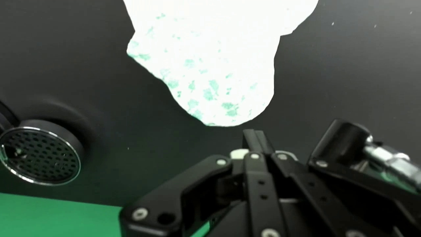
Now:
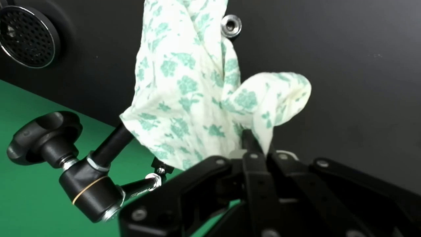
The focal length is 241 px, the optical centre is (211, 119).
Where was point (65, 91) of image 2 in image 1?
[97, 189]
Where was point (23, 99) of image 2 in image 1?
[51, 211]
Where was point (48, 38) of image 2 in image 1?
[68, 150]
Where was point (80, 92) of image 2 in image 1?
[114, 187]
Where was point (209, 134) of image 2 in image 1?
out of view
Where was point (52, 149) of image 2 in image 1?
out of view
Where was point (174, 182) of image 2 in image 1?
on the gripper
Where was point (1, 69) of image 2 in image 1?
[16, 184]
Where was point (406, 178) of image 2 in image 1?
out of view
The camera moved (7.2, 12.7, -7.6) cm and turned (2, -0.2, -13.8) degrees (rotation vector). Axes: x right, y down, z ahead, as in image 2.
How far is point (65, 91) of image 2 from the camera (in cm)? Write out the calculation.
In image 1: (97, 189)
Lens distortion: small
Corrected for the turn = (97, 189) rotated by (-2, 0.2, 13.8) degrees = (83, 169)
Shift in y = 169 − 91 = 78 px
Pixels from centre = 169 − 119 = 50 px
Depth = (focal length × move down − pixels from centre × move ahead) / shift = (241 × 12.7 − 50 × (-7.6)) / 78 = (3060.7 − (-380)) / 78 = 3440.7 / 78 = 44.1 cm
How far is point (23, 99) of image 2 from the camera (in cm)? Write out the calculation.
In image 1: (51, 211)
Lens distortion: small
Corrected for the turn = (51, 211) rotated by (-2, 0.2, 13.8) degrees = (32, 179)
Shift in y = 179 − 99 = 80 px
Pixels from centre = 179 − 119 = 60 px
Depth = (focal length × move down − pixels from centre × move ahead) / shift = (241 × 12.7 − 60 × (-7.6)) / 80 = (3060.7 − (-456)) / 80 = 3516.7 / 80 = 44.0 cm
